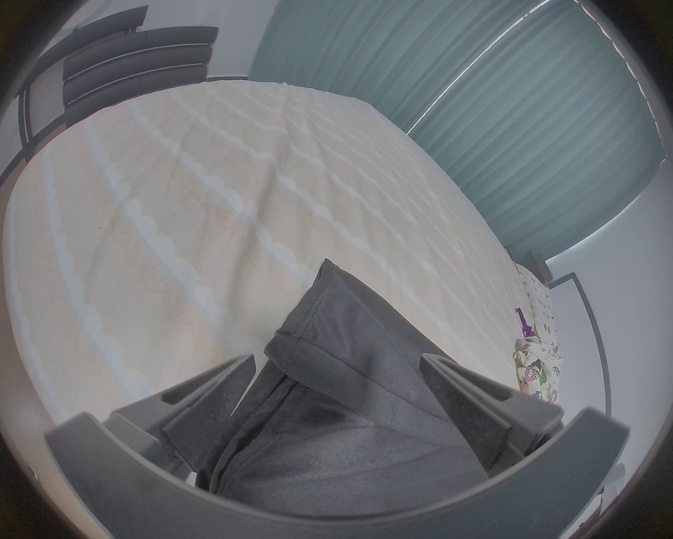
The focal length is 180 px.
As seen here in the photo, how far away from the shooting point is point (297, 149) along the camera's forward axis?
0.798 ft

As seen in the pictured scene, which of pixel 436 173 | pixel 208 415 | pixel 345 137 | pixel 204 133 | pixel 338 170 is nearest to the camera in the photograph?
pixel 208 415

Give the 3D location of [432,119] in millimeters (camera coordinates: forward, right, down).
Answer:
(953, 684, -1059)

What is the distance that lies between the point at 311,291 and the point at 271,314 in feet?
0.127

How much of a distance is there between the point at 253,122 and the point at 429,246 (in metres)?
0.370

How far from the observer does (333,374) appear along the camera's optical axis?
11.9cm

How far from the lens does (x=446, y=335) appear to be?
226 millimetres

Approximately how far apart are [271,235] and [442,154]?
4.941ft

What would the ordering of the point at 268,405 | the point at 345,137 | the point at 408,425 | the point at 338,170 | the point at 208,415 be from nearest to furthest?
the point at 208,415
the point at 268,405
the point at 408,425
the point at 338,170
the point at 345,137

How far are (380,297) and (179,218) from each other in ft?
0.641

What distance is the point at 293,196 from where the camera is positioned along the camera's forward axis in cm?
19.5

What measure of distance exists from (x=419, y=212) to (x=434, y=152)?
3.955 ft

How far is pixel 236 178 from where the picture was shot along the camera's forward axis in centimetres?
16.7

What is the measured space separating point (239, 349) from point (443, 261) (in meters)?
0.344

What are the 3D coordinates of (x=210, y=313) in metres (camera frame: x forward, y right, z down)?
(0.109, -0.086, 0.030)

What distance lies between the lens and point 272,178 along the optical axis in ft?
0.621

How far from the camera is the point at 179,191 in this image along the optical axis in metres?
0.129

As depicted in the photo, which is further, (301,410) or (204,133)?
(204,133)

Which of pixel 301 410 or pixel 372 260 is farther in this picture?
pixel 372 260

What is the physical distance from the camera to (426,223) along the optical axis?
0.345 m

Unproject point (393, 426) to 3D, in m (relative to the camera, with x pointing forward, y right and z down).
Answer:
(0.119, 0.049, 0.132)

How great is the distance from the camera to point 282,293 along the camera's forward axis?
14.4 centimetres

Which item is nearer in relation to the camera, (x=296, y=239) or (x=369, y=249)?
(x=296, y=239)
